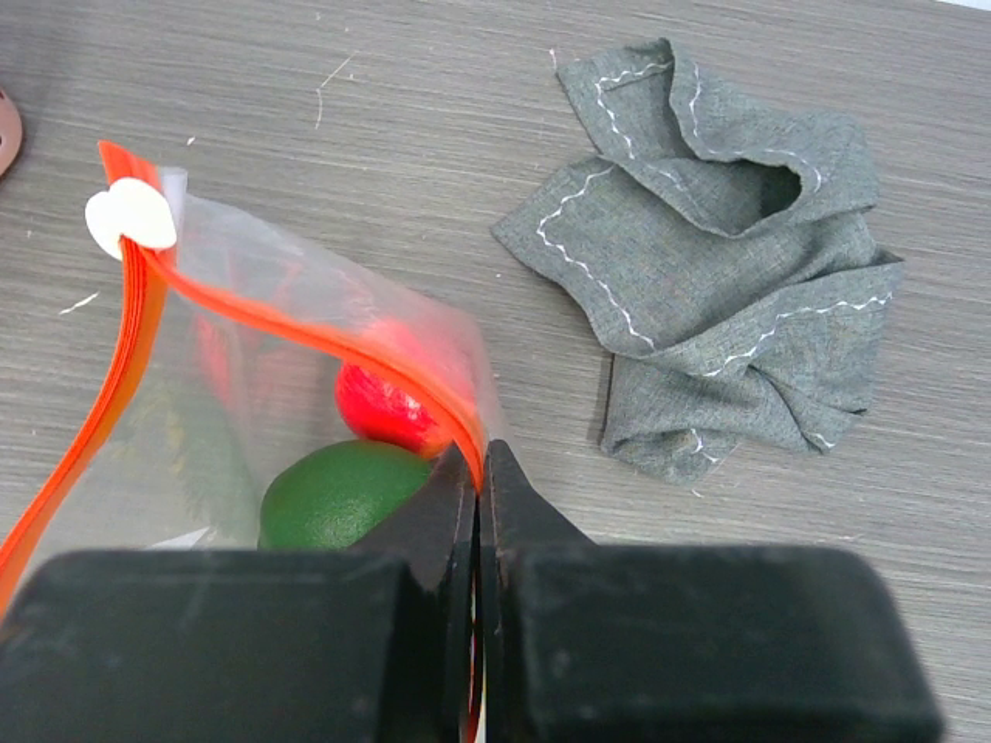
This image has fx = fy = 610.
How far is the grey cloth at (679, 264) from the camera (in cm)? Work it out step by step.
True size ≈ 23.3 cm
Opposite edges: (524, 202), (876, 344)
Apparent size = √((876 - 524)² + (344 - 202)²) = 380 px
Distance = focal length × true size / apparent size = 610 × 23.3 / 380 = 37.4 cm
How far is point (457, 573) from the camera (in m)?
0.069
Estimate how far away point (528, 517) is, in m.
0.093
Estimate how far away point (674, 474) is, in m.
0.352
